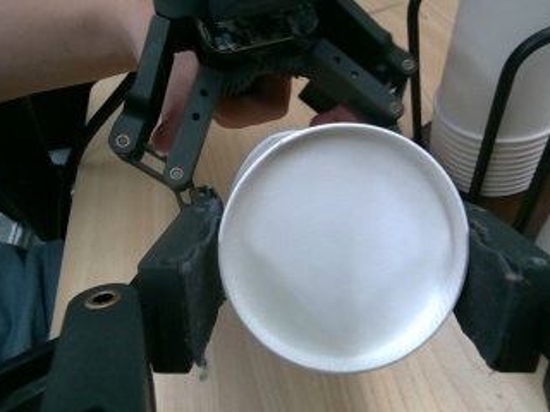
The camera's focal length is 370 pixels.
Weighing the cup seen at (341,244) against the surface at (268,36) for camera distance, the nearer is the cup seen at (341,244).
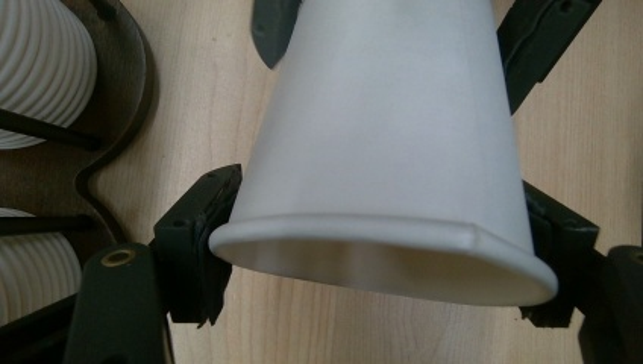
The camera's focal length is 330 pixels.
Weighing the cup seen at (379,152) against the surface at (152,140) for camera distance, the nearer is the cup seen at (379,152).
